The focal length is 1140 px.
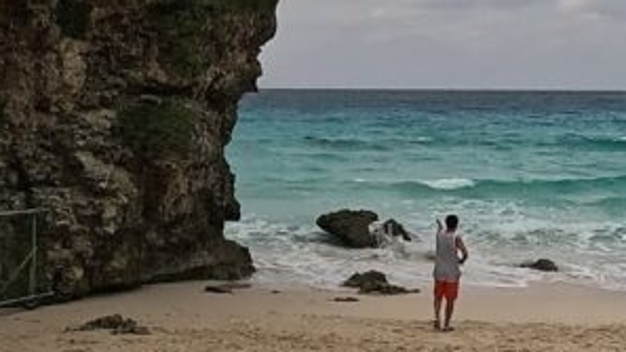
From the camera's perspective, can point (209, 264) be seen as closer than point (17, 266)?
No

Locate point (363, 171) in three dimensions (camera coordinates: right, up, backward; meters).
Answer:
(2.05, 0.17, -47.18)

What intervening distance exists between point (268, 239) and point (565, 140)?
41.7 m

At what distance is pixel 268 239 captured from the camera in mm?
27707

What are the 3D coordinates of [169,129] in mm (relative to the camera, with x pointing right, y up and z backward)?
(-2290, 741, -18055)

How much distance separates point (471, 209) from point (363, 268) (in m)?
11.7

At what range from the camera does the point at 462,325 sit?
16.6 meters

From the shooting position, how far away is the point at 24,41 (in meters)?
16.6

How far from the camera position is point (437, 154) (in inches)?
2227

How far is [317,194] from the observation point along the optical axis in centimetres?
3829

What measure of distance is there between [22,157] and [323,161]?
34.9 metres

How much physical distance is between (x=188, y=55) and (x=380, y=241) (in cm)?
965

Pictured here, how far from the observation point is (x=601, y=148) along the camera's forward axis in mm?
59785

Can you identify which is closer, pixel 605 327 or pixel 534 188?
pixel 605 327

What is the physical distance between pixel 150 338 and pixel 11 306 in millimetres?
3414

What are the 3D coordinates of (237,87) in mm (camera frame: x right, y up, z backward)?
(-1347, 1564, -20087)

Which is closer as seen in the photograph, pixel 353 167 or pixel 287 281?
pixel 287 281

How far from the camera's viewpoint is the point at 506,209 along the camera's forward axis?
3477cm

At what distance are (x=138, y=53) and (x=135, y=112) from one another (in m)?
0.94

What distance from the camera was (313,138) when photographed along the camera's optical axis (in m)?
66.6

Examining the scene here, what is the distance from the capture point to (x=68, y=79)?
17175 millimetres

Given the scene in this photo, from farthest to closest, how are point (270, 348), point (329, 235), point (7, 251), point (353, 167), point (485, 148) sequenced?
point (485, 148) → point (353, 167) → point (329, 235) → point (7, 251) → point (270, 348)

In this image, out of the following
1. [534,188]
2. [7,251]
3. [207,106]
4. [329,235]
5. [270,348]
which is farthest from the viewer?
[534,188]
